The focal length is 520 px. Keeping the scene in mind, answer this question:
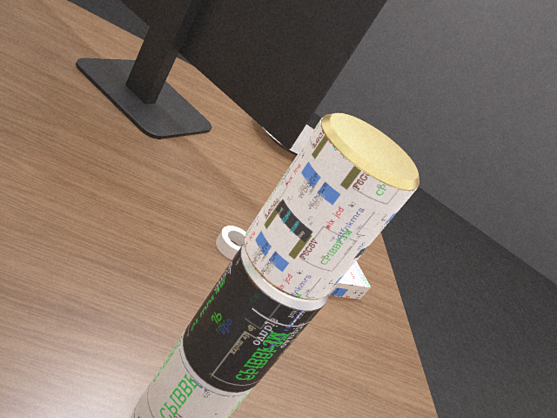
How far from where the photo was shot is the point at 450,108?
11.847ft

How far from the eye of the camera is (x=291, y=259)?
1.089ft

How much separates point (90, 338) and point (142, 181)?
0.289 meters

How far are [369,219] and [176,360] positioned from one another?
0.682 feet

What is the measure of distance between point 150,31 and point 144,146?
20.0 cm

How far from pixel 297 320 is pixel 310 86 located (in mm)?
478

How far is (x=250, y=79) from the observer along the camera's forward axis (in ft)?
2.663

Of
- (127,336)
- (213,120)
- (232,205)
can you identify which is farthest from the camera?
(213,120)

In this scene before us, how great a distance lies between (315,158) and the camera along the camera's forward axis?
31.1cm

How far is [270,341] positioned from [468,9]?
138.20 inches

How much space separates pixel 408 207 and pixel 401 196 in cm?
325.8

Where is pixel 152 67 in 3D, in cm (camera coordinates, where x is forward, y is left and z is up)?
(87.4, 21.2, 23.8)

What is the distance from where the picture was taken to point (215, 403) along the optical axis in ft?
1.349

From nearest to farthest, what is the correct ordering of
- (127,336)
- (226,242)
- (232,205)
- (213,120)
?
(127,336), (226,242), (232,205), (213,120)

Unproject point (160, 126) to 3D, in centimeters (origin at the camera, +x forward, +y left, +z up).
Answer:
(86.9, 19.7, 13.8)

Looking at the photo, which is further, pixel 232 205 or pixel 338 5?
pixel 232 205

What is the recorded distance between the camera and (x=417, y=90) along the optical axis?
11.927 feet

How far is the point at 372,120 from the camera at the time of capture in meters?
3.813

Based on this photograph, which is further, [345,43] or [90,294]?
[345,43]

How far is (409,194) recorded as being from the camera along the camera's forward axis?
0.315 meters

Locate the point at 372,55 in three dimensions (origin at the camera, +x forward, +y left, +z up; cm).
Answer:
(364.3, -66.3, 107.8)

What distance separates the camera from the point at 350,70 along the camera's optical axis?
3.730m

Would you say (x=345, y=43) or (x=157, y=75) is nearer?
(x=345, y=43)
